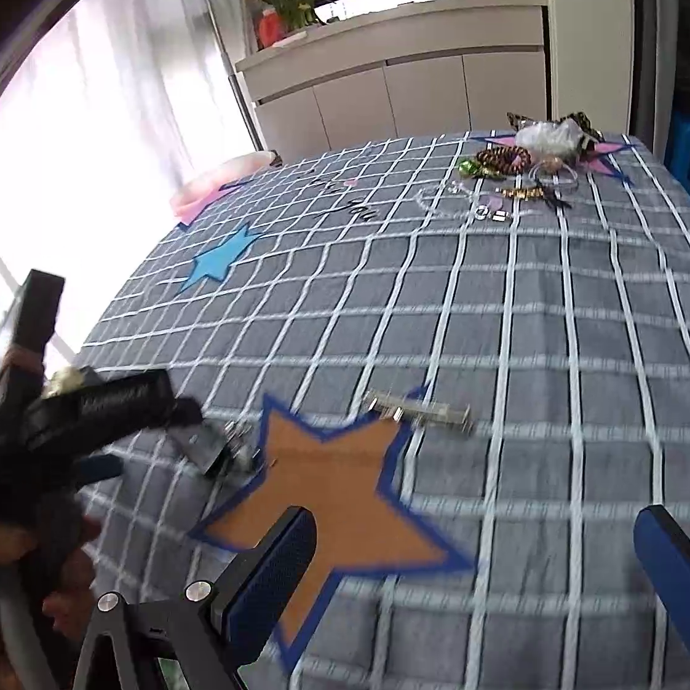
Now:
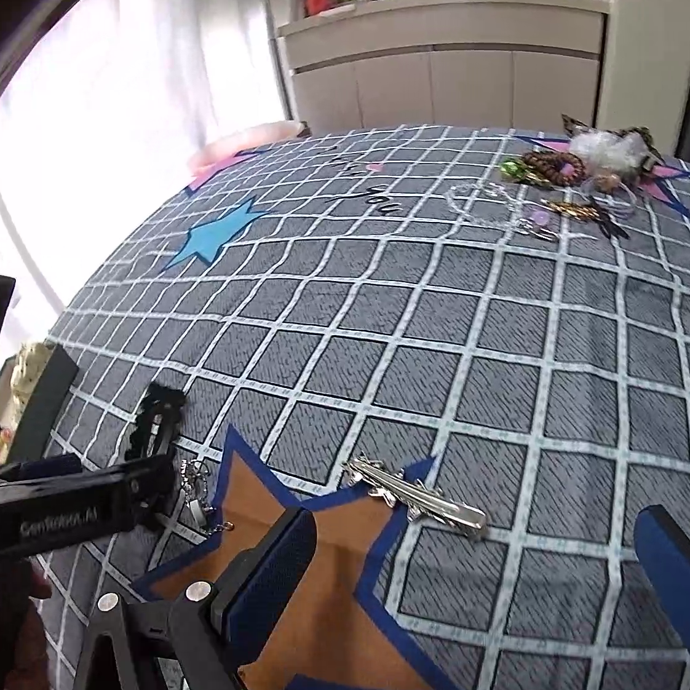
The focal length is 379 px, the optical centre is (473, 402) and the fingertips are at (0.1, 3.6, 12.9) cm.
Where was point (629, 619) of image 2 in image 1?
[596, 478]
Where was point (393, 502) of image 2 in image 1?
[400, 417]
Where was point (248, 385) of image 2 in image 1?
[275, 362]
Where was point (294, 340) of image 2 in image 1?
[307, 323]
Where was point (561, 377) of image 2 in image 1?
[519, 316]
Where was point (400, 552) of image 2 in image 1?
[408, 453]
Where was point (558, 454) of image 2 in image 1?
[522, 367]
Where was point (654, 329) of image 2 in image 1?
[595, 272]
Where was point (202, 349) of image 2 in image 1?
[230, 344]
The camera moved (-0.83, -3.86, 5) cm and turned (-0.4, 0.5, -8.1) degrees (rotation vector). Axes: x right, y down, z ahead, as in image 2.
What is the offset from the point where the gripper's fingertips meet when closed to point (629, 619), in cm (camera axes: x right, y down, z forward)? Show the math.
Match in image 1: (596, 478)
Lens distortion: too large to triangulate
Depth ≈ 11.6 cm
Right of the camera ≈ 5.8 cm
Down from the camera ≈ 8.1 cm
From the fingertips = (right, down, depth) - fingertips = (5.8, 8.1, 11.6) - (0.1, 3.6, 12.9) = (5.7, 4.5, -1.3) cm
If I closed now, would that point be between the fingertips? no
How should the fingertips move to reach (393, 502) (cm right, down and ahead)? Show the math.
Match in image 1: (400, 417)
Lens distortion: small
Without the rotation = (400, 417) rotated by (0.4, -0.5, 8.1) degrees = (395, 404)
Disparity in y = 404 - 502 = -98 px
Pixels from centre = 404 - 402 = 2 px
Depth = (focal length · move down - pixels from centre · move ahead) / disparity = (379 · (-3.86) - 2 · 5) / (-98) = (-1462.94 - 10) / (-98) = -1472.94 / (-98) = 15.0 cm
Right of the camera ≈ -3.3 cm
Down from the camera ≈ 4.1 cm
From the fingertips = (right, down, depth) - fingertips = (-3.3, 4.1, 15.0) - (0.1, 3.6, 12.9) = (-3.4, 0.5, 2.1) cm
If I closed now, would that point be between the fingertips? no
